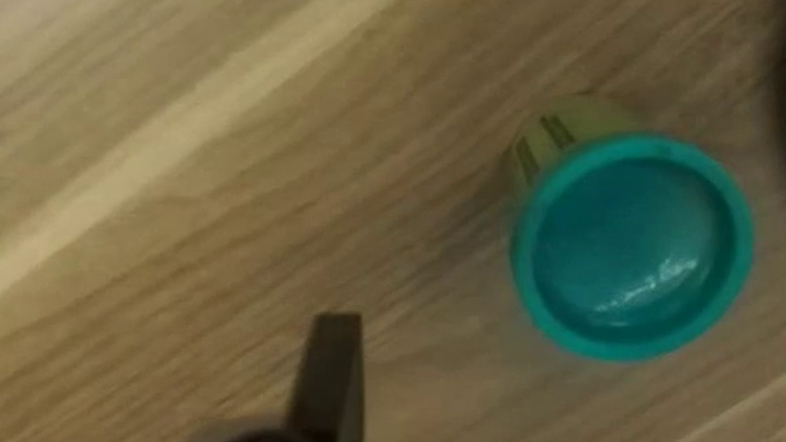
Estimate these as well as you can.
Q1. Want the teal lid farther from the image centre? Push it from which side, right or left?
A1. left

Q2. If the goal is to get the teal lid farther from the photo's vertical midline, should I tap its right or left side?
A2. left

